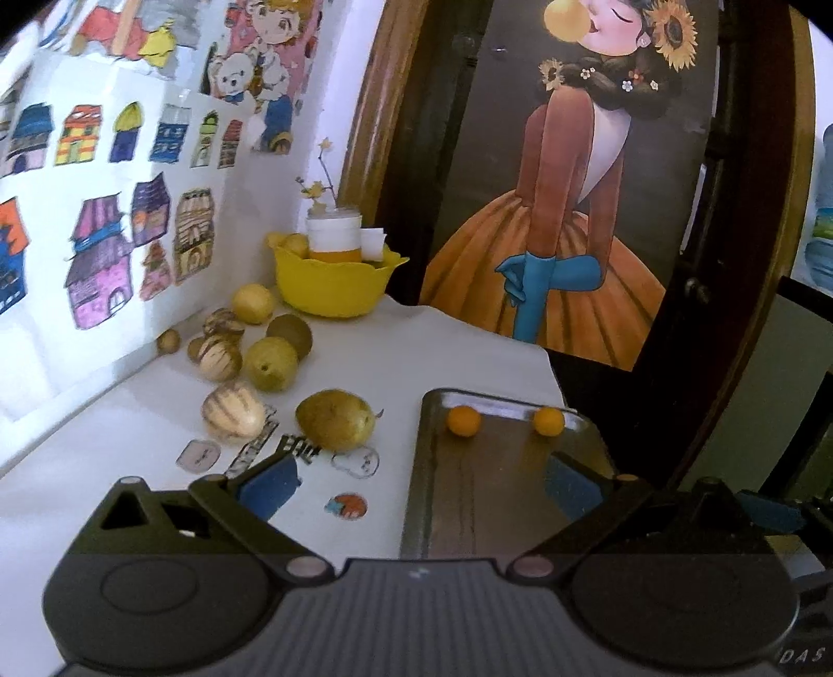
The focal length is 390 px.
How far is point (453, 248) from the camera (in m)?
0.898
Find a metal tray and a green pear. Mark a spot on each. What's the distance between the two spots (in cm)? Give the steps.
Metal tray: pixel (458, 521), depth ≈ 27.9 cm
Green pear: pixel (271, 363), depth ≈ 35.0 cm
Gap in the image plane ≈ 21.0 cm
Depth gap = 35.0 - 27.9 = 7.1 cm
Distance = sqrt(gap in the image plane^2 + depth gap^2) = sqrt(21.0^2 + 7.1^2) = 22.2 cm
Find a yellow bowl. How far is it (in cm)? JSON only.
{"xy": [333, 284], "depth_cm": 51.8}
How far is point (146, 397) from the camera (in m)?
0.303
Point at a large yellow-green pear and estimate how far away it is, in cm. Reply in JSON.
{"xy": [336, 420], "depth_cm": 29.7}
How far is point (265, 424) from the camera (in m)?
0.328
